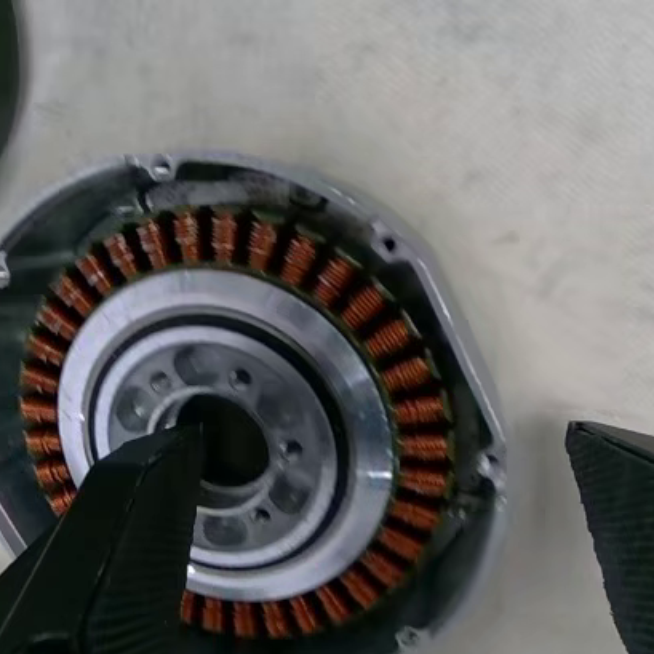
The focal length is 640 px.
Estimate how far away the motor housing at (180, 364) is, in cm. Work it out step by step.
Real size ~ 9.6 cm
Edge pixels: (12, 230), (465, 593)
Size in the image = sqrt((465 - 12)**2 + (593 - 230)**2) = 580 px
Distance = focal length * real size / size in the image = 640 * 9.6 / 580 = 10.6 cm
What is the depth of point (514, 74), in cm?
9.9
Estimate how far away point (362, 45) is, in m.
0.103
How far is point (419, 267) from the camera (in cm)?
9.6
